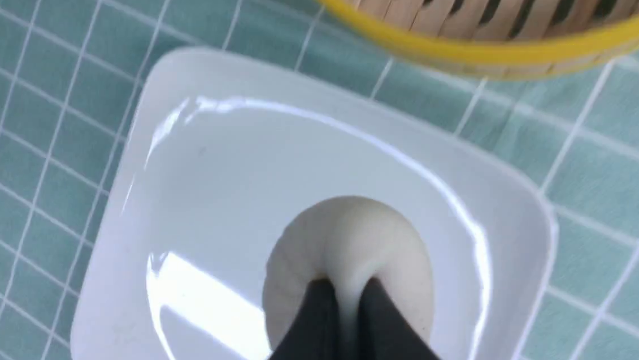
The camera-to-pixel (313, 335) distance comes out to 88 millimetres.
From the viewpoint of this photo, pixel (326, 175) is 282 millimetres away.
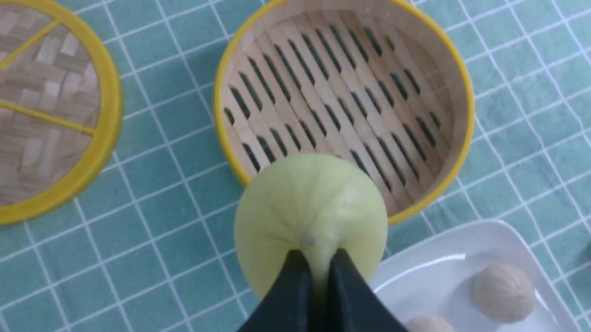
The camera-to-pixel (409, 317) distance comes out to 378 millimetres.
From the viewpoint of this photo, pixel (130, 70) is 404 millimetres away.
